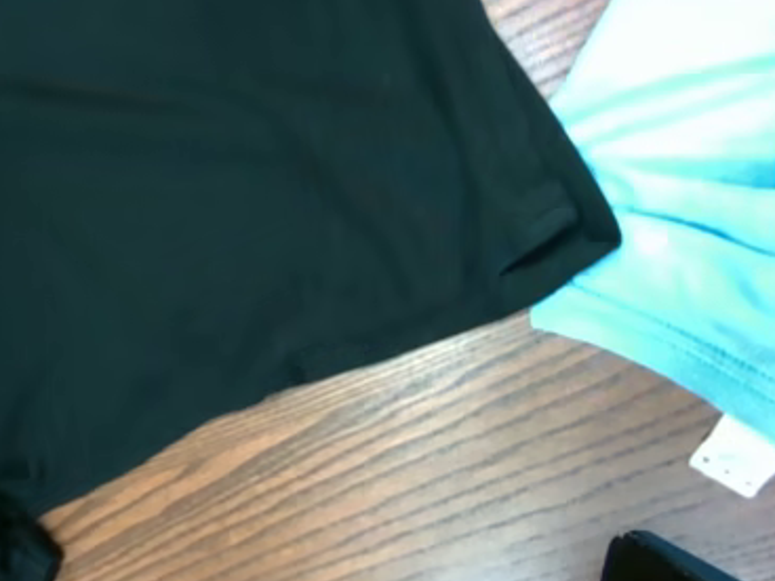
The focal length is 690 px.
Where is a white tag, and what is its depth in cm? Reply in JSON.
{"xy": [733, 457], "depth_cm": 27.5}
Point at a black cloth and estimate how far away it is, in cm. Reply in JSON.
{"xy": [66, 188], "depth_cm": 37.7}
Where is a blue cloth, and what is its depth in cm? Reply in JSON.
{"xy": [763, 104], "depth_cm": 25.6}
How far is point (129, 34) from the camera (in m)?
0.354
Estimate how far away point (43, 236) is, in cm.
38.5
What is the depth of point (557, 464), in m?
0.301
